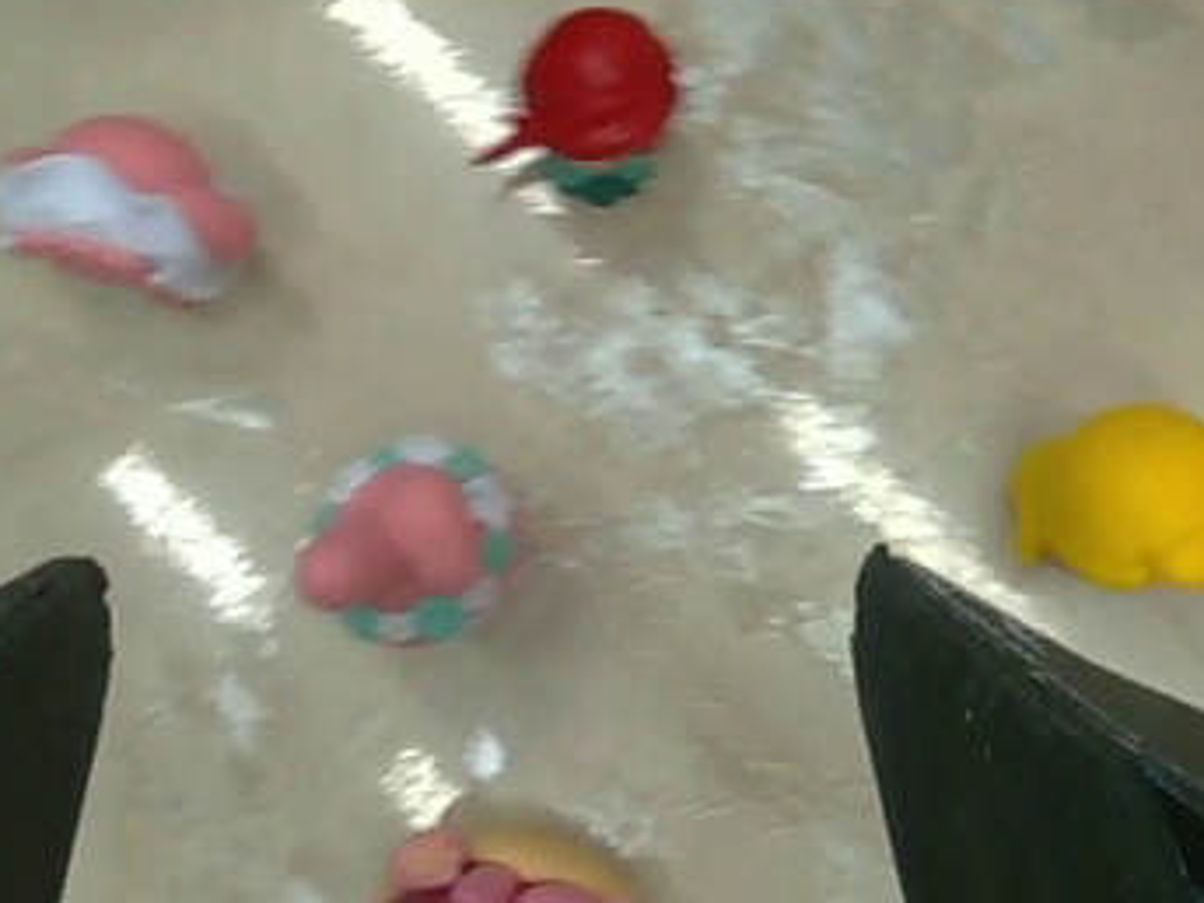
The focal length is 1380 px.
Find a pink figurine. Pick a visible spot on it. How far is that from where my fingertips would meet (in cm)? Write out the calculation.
Where the fingertips would meet: pixel (477, 586), depth ≈ 14.9 cm
Pink figurine: pixel (411, 547), depth ≈ 25.8 cm
Ahead = object depth - fingertip depth = 25.8 - 14.9 = 10.9 cm
Right of the fingertips ≈ -1.3 cm
Down from the fingertips ≈ 0.6 cm
Straight-line distance = sqrt(ahead^2 + right^2 + down^2) = sqrt(10.9^2 + (-1.3)^2 + 0.6^2) = 11.0 cm
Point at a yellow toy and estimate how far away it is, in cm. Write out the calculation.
Location: (1135, 502)
Edges: (1142, 404), (1142, 586)
Apparent span = 586 - 404 = 182 px
True span ≈ 3.4 cm
Depth = focal length * true span / apparent span = 1380 * 3.4 / 182 = 25.8 cm
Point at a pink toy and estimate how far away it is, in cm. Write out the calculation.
Location: (117, 204)
Edges: (2, 164), (257, 240)
Apparent span = sqrt((257 - 2)^2 + (240 - 164)^2) = 266 px
True span ≈ 5.5 cm
Depth = focal length * true span / apparent span = 1380 * 5.5 / 266 = 28.5 cm
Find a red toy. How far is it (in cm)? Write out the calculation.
Location: (596, 75)
Edges: (522, 76), (667, 129)
Apparent span = sqrt((667 - 522)^2 + (129 - 76)^2) = 154 px
True span ≈ 3.3 cm
Depth = focal length * true span / apparent span = 1380 * 3.3 / 154 = 29.6 cm
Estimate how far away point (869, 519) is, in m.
0.306
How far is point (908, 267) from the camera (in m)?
0.311
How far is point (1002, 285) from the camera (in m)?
0.307
